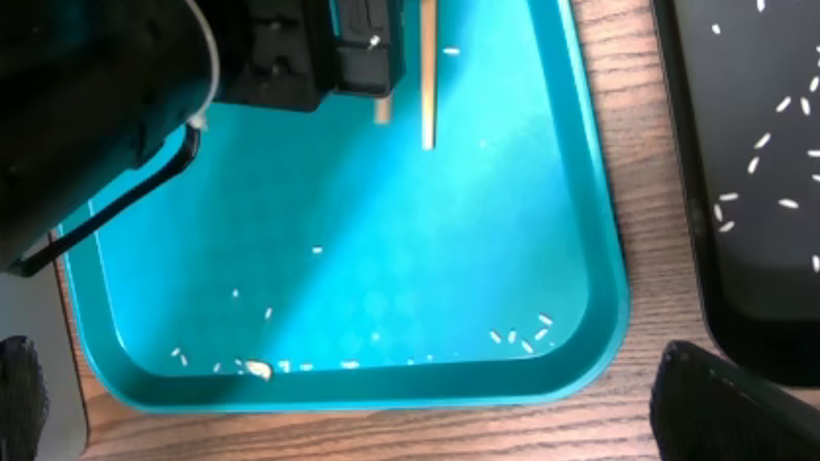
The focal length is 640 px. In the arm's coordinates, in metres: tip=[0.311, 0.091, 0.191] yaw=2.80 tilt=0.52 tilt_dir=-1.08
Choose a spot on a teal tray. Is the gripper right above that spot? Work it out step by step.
Teal tray: pixel (336, 257)
Where the gripper would land: (526, 187)
Error right in the image ≈ -0.090 m
Error up in the image ≈ -0.042 m
Image right, in the arm's axes = (cos(yaw), sin(yaw)) = (cos(2.80), sin(2.80)) = (-0.942, 0.335)
Image up, in the arm's axes = (-sin(yaw), cos(yaw)) = (-0.335, -0.942)
Move = error right × image right + error up × image up = -0.090 × (-0.942, 0.335) + (-0.042) × (-0.335, -0.942) = (0.099, 0.009) m
Goal = tip + move = (0.311, 0.091) + (0.099, 0.009) = (0.410, 0.100) m
Length of the move = √(0.099² + 0.009²) = 0.099 m
Lined up (within 0.02 m)? 0.099 ≥ 0.02, so no
